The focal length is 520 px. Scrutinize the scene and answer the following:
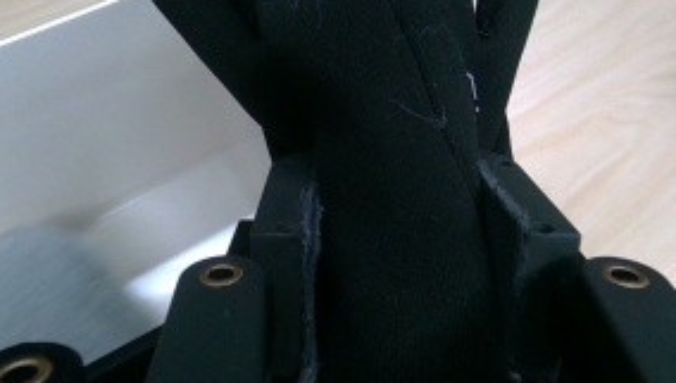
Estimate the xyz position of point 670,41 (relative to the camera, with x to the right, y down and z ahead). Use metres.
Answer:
(0.271, -0.122, 0.408)

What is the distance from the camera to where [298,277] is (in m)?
0.078

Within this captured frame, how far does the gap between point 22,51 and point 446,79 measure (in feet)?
0.556

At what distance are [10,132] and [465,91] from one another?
20.7cm

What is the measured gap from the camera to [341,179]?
0.304 ft

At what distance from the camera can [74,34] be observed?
0.636 feet

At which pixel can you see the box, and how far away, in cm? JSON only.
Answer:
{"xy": [20, 160], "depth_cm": 23.9}

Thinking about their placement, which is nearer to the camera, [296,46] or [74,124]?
[296,46]

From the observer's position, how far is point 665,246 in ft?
1.092

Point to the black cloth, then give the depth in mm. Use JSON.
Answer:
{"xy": [377, 98], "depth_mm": 91}

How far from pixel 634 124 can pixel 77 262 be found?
38.2cm

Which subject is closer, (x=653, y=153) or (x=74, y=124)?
(x=74, y=124)

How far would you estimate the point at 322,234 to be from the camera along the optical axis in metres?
0.092

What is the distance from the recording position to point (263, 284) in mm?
71

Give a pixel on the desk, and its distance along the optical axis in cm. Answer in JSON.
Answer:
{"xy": [662, 112], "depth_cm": 37.8}

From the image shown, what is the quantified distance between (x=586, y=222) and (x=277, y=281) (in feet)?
1.018

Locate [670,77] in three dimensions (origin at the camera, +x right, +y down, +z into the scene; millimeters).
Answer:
(259, -89, 392)

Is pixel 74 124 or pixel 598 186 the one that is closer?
pixel 74 124

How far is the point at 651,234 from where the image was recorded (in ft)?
1.101

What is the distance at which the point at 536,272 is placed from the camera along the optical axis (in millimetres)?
79
